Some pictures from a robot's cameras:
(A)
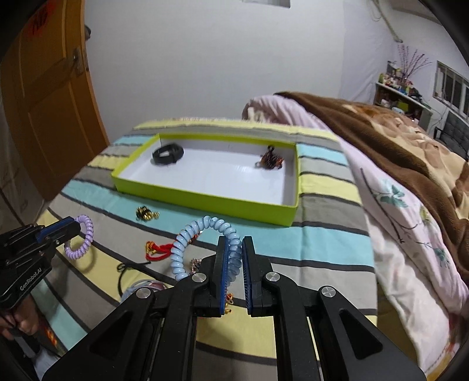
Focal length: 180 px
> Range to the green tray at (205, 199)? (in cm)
Depth: 20.7cm.
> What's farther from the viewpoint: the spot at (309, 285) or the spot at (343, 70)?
The spot at (343, 70), I'd say.
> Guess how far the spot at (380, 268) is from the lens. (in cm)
It's roughly 26.0cm from the lens.
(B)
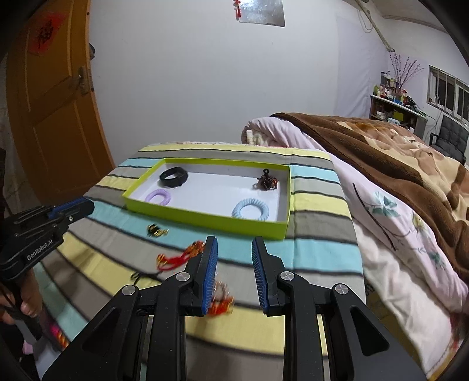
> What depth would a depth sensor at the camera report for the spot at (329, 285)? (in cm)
About 17.0cm.
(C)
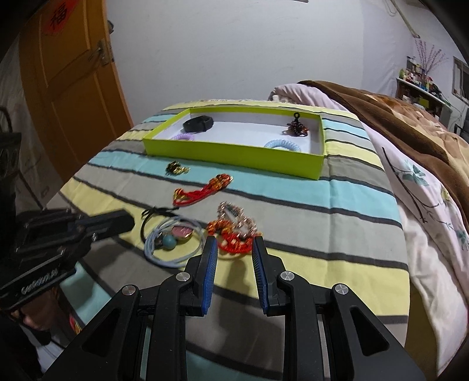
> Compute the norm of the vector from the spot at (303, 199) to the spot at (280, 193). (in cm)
That's roughly 2.7cm.
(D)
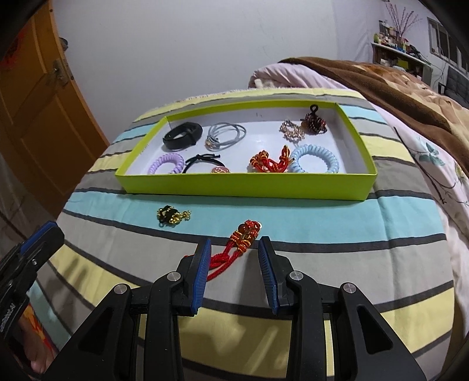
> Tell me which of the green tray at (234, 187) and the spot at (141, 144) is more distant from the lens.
The spot at (141, 144), it's more distant.
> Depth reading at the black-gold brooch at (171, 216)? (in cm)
It's roughly 16.3cm from the lens.
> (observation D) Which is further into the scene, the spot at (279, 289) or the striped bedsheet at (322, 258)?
That would be the striped bedsheet at (322, 258).
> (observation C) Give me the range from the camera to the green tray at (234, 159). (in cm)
Approximately 22.5cm.
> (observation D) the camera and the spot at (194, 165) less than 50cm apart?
Yep.
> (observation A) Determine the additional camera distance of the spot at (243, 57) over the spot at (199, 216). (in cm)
Depth difference is 79.8cm.
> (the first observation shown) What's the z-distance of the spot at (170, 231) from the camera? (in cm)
Close to 20.7cm.
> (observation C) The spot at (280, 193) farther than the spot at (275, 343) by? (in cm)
Roughly 10.2cm.
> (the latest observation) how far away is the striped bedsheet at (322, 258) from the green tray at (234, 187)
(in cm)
Just about 9.3cm.
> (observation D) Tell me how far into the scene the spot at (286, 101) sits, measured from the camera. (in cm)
Around 22.2cm.
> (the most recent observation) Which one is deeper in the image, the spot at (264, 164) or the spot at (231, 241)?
The spot at (264, 164) is more distant.
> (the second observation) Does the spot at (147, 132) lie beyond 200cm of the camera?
Nope.
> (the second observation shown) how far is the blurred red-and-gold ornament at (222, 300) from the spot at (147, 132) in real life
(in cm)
It comes to 136.7cm.
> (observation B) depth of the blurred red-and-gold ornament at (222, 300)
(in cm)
16.8cm, roughly.
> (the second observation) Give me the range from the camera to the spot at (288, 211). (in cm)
It's roughly 23.2cm from the lens.
